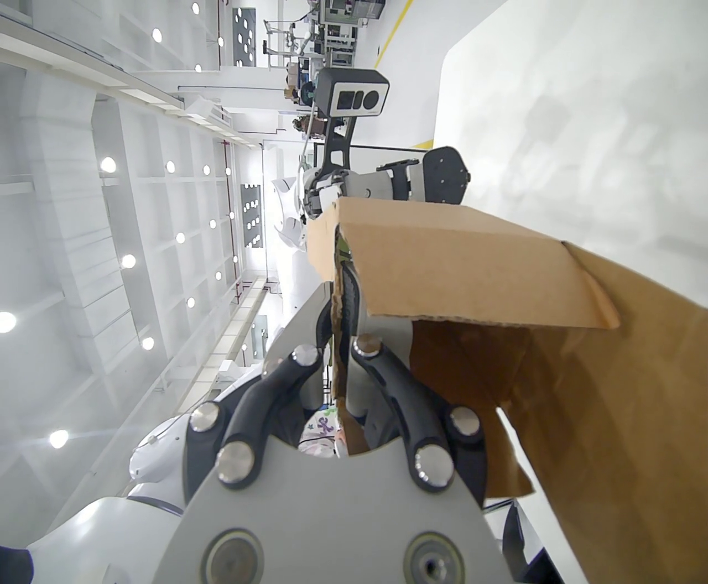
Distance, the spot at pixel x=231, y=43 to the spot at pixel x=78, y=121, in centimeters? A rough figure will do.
396cm.
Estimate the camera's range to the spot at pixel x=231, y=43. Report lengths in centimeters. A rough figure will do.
564cm.
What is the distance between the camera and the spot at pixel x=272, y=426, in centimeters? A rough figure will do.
7cm.
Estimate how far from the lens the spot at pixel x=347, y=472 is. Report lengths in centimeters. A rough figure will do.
6cm.
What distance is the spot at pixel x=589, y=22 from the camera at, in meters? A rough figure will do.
0.20m.
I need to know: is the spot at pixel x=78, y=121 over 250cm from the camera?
Yes.
